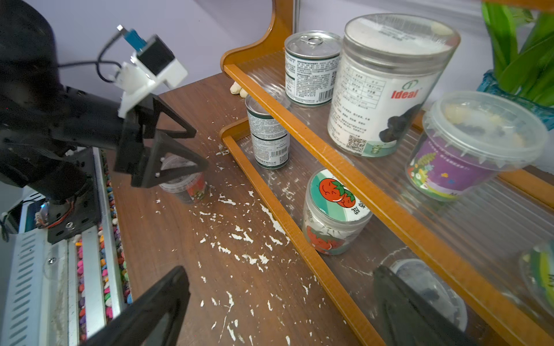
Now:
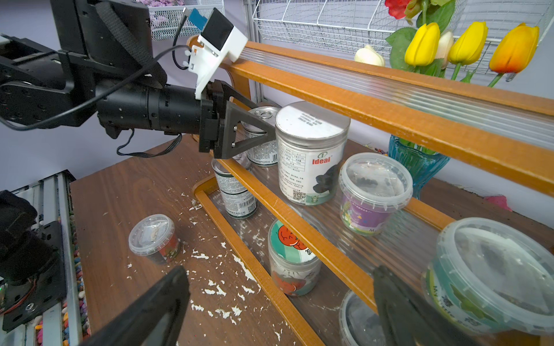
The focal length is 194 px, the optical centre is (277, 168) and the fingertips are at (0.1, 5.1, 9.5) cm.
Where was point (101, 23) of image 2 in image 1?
out of view
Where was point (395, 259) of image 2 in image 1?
[482, 232]
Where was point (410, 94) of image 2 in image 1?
out of view
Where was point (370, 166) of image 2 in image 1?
[473, 109]
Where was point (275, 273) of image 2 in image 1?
[309, 229]
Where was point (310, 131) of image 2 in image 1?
[400, 46]
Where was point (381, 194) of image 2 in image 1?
[495, 145]
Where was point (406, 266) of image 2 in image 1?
[499, 243]
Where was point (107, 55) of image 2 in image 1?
out of view
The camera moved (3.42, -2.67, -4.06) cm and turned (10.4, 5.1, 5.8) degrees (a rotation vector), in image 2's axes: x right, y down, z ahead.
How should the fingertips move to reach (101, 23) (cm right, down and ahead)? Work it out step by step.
Match in image 1: out of view, so can't triangulate
Depth ≈ 17.2 cm
Right of the camera ≈ -15.7 cm
Down from the camera ≈ -12.0 cm
From the fingertips = (right, down, depth) - fingertips = (-15.7, -12.0, 17.2) - (0.1, 5.1, 9.5) = (-15.8, -17.1, 7.7) cm
Between the fingers? no
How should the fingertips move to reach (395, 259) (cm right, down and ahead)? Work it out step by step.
Match in image 1: (482, 232)
Lens distortion: small
Without the rotation = (482, 232) rotated by (-10.4, -5.1, -5.8) degrees = (467, 246)
Shift in x = 467 - 395 = 72 px
Pixels from centre = 467 - 277 = 190 px
Depth = (focal length * move right - pixels from centre * move ahead) / shift = (194 * 3.42 - 190 * (-4.06)) / 72 = (663.48 - (-771.4)) / 72 = 1434.88 / 72 = 19.9 cm
Right of the camera ≈ 12.0 cm
Down from the camera ≈ 8.7 cm
From the fingertips = (right, down, depth) - fingertips = (12.0, 8.7, 19.9) - (0.1, 5.1, 9.5) = (11.9, 3.6, 10.4) cm
Between the fingers? no
